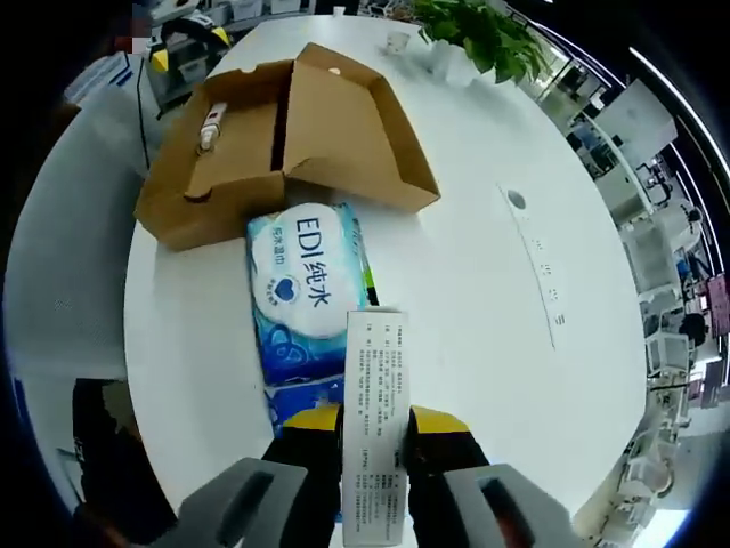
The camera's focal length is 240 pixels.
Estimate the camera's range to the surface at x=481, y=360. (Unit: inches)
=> About 9.9 inches.
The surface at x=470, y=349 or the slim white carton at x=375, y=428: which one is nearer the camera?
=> The slim white carton at x=375, y=428.
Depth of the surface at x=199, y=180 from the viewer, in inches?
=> About 9.0 inches.
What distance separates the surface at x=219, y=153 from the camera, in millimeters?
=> About 246 millimeters.
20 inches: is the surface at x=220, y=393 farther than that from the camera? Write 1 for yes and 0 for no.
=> 0
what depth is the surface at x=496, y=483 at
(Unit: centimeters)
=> About 4.6 centimeters.
